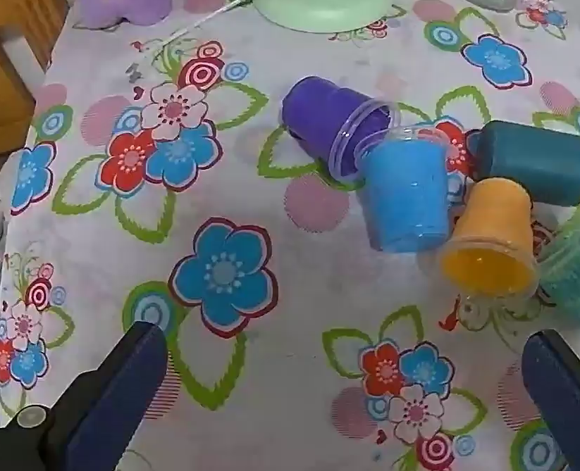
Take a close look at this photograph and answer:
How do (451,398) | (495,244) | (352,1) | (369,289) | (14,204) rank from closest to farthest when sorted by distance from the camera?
(495,244) < (451,398) < (369,289) < (14,204) < (352,1)

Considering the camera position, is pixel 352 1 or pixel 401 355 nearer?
pixel 401 355

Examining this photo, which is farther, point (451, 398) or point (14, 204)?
point (14, 204)

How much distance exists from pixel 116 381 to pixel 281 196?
283mm

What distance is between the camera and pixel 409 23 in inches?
17.85

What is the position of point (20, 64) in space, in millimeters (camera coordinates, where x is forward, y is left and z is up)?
(584, 463, 271)

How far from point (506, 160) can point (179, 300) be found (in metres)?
0.283

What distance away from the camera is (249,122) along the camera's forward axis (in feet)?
1.305

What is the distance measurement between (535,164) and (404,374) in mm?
199

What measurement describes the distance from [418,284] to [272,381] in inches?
5.24

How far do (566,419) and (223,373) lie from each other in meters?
0.258

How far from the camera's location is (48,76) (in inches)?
17.51

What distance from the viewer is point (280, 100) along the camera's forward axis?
0.407 meters

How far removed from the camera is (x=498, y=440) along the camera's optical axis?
0.881ft

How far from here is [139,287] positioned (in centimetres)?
33.4

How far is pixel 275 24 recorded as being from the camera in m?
0.458

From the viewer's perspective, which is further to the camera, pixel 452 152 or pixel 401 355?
pixel 452 152

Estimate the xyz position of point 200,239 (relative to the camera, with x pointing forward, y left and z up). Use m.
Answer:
(0.350, 0.073, -0.004)

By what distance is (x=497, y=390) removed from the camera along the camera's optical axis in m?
0.285

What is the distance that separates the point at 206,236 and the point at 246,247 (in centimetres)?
3.5

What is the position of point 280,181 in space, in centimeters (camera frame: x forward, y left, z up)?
(36.9, 0.9, 4.6)

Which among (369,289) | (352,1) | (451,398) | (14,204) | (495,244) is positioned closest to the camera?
(495,244)

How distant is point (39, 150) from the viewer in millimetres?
398
